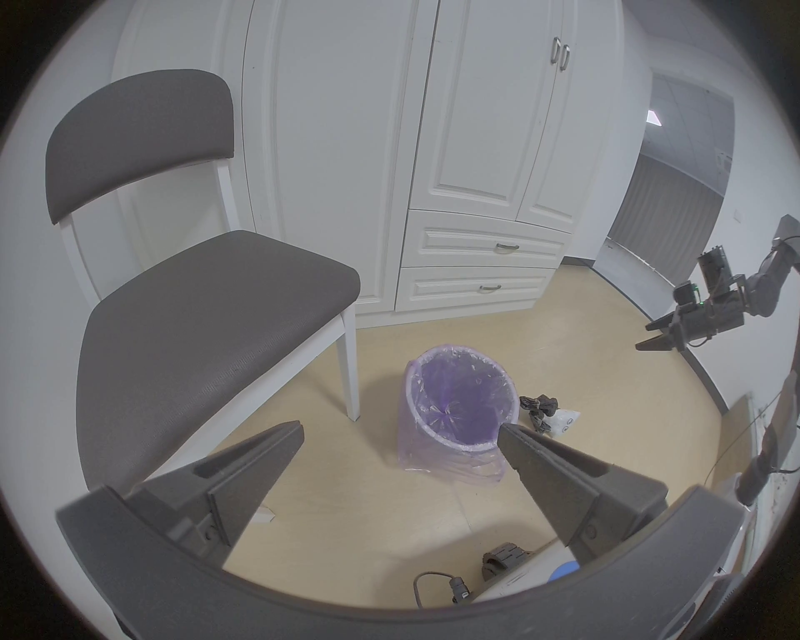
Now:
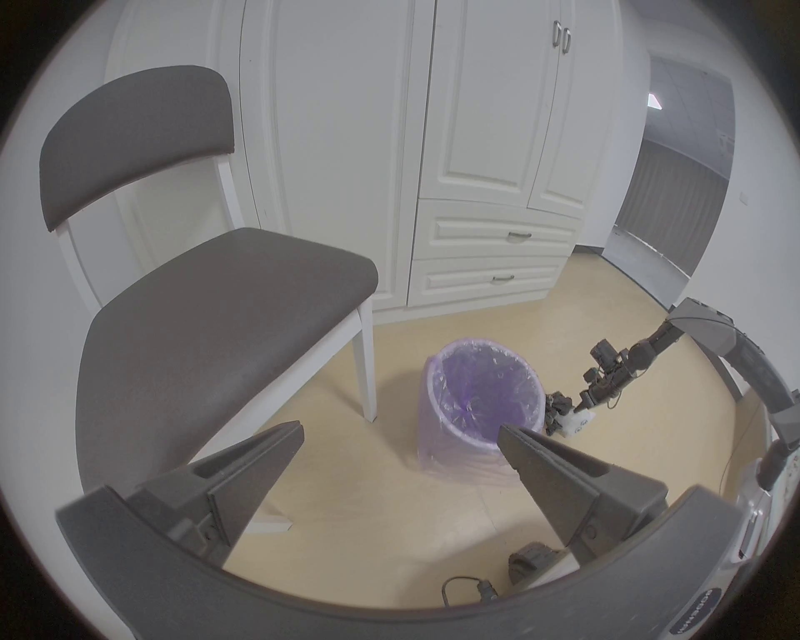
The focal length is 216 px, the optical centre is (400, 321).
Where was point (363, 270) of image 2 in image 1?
[347, 278]
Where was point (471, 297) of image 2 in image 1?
[458, 304]
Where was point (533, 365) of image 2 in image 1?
[515, 372]
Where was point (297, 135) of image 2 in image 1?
[295, 143]
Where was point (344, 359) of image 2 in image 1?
[331, 359]
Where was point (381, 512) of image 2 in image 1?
[360, 508]
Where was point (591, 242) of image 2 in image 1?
[582, 254]
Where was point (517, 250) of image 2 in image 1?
[504, 260]
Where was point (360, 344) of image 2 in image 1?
[343, 347]
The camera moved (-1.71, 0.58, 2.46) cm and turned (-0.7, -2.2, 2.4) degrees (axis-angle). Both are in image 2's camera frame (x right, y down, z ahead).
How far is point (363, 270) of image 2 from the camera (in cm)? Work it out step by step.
Match in image 1: (347, 278)
Lens distortion: small
Without the rotation = (347, 278) rotated by (0.7, 2.2, -2.4) degrees = (354, 278)
Parallax in x = 354 − 363 = -9 px, too small to triangulate
Estimated depth ≈ 24.5 cm
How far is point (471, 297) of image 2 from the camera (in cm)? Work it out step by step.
Match in image 1: (458, 304)
Lens distortion: small
Without the rotation = (458, 304) rotated by (0.7, 2.2, -2.4) degrees = (466, 299)
Parallax in x = 466 − 471 = -5 px, too small to triangulate
Estimated depth ≈ 83.1 cm
